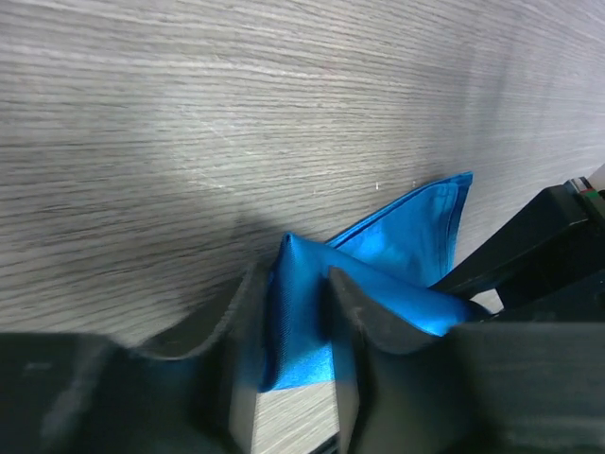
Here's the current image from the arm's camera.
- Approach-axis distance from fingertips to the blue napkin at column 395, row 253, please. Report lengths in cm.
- Looks like 4.3 cm.
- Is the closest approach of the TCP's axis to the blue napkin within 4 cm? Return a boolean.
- False
